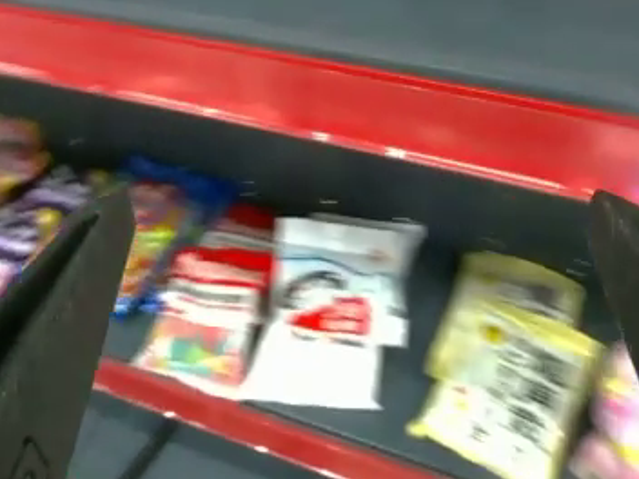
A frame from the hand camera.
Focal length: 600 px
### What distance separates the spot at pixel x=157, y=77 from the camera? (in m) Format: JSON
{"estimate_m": 0.326}

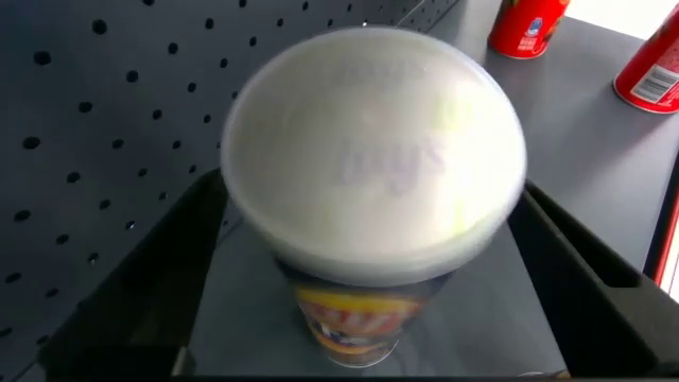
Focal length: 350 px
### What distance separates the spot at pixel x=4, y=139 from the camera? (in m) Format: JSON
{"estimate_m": 0.147}

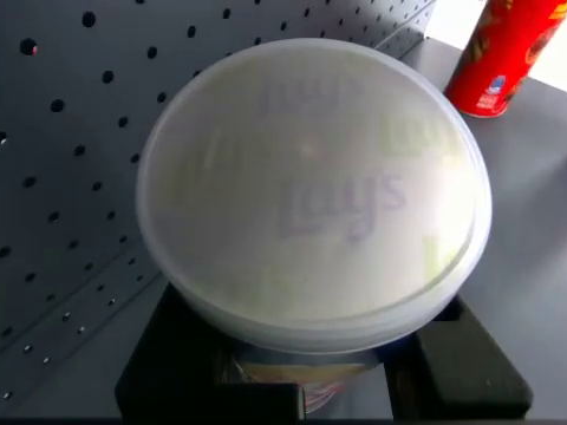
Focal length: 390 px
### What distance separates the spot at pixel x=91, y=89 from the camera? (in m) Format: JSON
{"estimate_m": 0.178}

